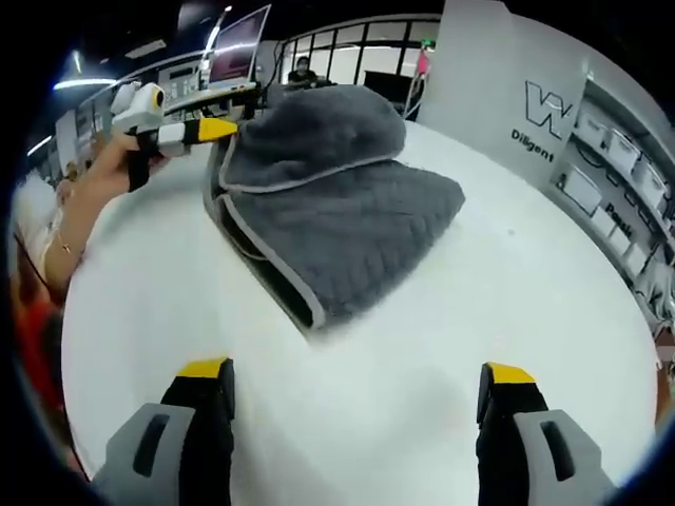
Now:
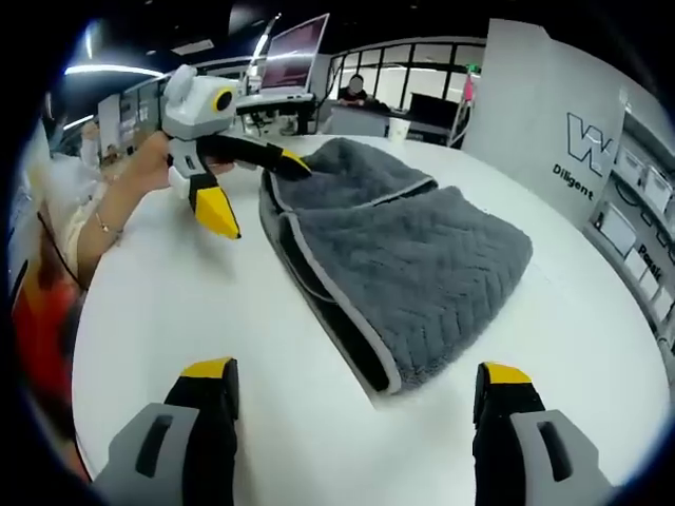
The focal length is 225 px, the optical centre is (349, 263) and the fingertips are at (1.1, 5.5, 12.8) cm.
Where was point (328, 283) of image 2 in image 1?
[260, 245]
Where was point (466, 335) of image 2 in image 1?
[392, 272]
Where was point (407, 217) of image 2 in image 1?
[332, 176]
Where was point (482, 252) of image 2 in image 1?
[406, 199]
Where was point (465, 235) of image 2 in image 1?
[389, 187]
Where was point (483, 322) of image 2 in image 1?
[410, 259]
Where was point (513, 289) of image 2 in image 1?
[442, 230]
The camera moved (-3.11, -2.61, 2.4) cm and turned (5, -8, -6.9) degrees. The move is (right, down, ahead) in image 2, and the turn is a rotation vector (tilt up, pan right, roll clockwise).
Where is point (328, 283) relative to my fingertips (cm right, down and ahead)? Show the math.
Match in image 1: (260, 245)
Lens distortion: too large to triangulate
Depth by eye ~ 14.2 cm
Right of the camera = (x - centre x) * depth / focal length = (328 - 349) * 14.2 / 225 = -1.3 cm
Down from the camera = (y - centre y) * depth / focal length = (283 - 263) * 14.2 / 225 = 1.3 cm
From the fingertips = (right, down, depth) - fingertips = (-1.3, 1.3, 14.2) - (1.1, 5.5, 12.8) = (-2.4, -4.2, 1.4) cm
Would the fingertips close on that exact spot? no
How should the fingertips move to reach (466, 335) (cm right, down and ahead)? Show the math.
Match in image 1: (392, 272)
Lens distortion: too large to triangulate
Depth by eye ~ 14.5 cm
Right of the camera ~ 8.7 cm
Down from the camera ~ 5.4 cm
From the fingertips = (right, down, depth) - fingertips = (8.7, 5.4, 14.5) - (1.1, 5.5, 12.8) = (7.6, -0.1, 1.7) cm
Would the fingertips close on that exact spot? no
